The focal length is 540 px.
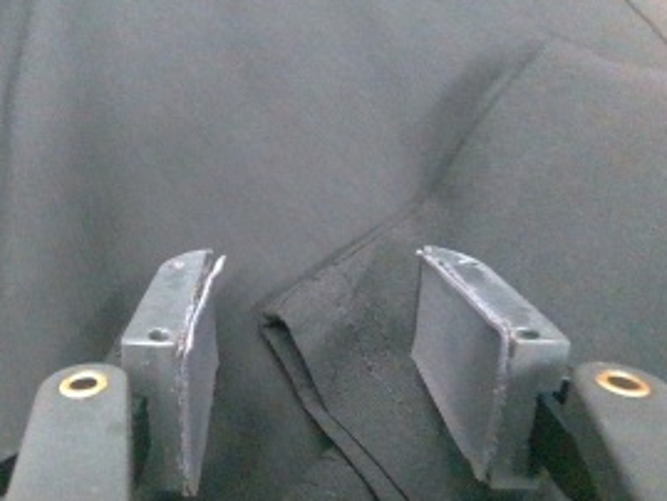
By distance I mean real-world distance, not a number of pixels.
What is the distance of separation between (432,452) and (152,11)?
0.169m

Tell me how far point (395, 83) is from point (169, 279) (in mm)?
130

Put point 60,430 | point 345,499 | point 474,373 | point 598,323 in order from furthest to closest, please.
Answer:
point 598,323, point 345,499, point 474,373, point 60,430

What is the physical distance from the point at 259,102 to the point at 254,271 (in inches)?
2.34

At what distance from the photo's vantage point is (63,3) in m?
0.182

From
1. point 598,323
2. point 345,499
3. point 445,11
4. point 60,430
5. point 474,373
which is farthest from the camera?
point 445,11

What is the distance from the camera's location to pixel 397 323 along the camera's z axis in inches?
6.24

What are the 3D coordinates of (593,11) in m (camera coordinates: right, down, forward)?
(0.096, -0.090, 0.218)

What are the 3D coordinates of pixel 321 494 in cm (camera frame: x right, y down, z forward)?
(-0.3, 5.8, 12.7)

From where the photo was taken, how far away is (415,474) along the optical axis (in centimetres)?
12.4

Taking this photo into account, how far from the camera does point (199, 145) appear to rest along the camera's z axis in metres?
0.173

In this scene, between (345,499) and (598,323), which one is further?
(598,323)

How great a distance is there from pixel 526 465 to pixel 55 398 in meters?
0.066

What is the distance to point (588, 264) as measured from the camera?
16.9 centimetres

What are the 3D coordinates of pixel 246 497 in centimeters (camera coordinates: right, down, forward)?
(-2.1, 6.0, 12.8)

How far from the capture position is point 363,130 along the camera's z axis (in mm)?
186

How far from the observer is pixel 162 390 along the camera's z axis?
0.071m

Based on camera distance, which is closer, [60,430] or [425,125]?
[60,430]

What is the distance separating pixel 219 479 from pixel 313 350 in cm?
4.1

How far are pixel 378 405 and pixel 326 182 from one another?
7.4 centimetres

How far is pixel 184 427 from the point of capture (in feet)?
0.240

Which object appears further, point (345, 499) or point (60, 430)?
point (345, 499)

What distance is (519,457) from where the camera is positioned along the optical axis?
8.1cm
